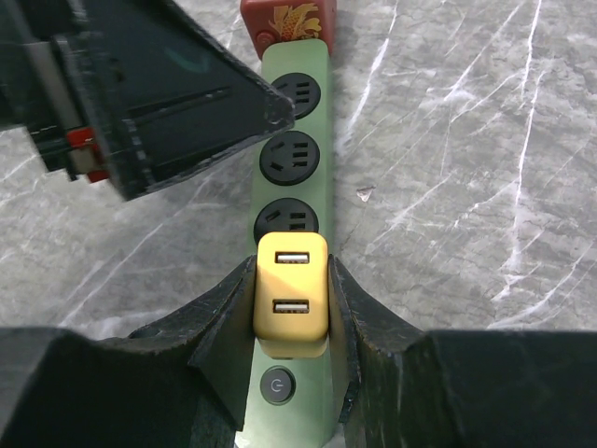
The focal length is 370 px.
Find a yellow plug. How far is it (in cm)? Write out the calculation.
Position in the image: (291, 312)
Edges: (291, 232), (291, 357)
Size in the image = 357 - 232 = 125 px
Actual size: about 4.5 cm
Depth = focal length * actual size / size in the image = 370 * 4.5 / 125 = 13.3 cm
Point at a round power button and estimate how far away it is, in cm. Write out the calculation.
Position in the image: (278, 385)
Edges: (277, 367), (277, 404)
Size in the image = 404 - 367 = 37 px
Actual size: about 1.7 cm
Depth = focal length * actual size / size in the image = 370 * 1.7 / 37 = 17.0 cm
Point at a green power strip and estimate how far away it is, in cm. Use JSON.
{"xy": [299, 424], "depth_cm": 16.9}
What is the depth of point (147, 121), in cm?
12.6
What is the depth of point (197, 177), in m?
0.263
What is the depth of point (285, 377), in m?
0.175
